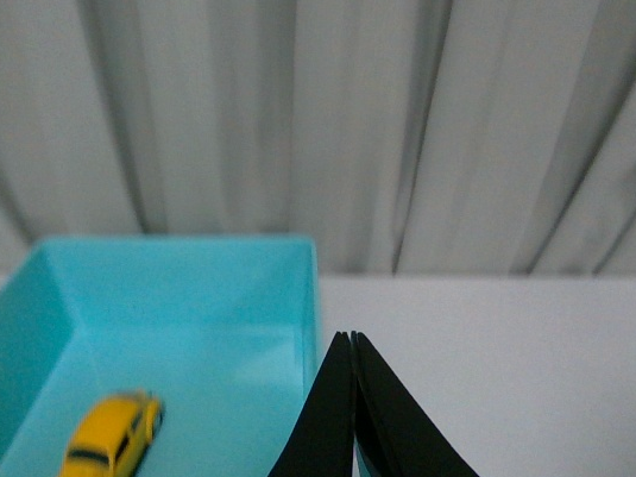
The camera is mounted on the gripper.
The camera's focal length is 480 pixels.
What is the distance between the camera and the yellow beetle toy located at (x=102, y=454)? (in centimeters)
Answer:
Depth: 30.5 centimeters.
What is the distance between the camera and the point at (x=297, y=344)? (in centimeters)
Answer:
Depth: 45.1 centimeters.
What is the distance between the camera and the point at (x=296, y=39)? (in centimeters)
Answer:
Depth: 38.0 centimeters.
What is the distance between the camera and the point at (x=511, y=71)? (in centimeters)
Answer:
Depth: 40.4 centimeters.
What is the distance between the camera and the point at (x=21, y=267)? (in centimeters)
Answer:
Depth: 37.6 centimeters.
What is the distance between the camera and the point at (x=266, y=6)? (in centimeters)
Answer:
Depth: 37.8 centimeters.
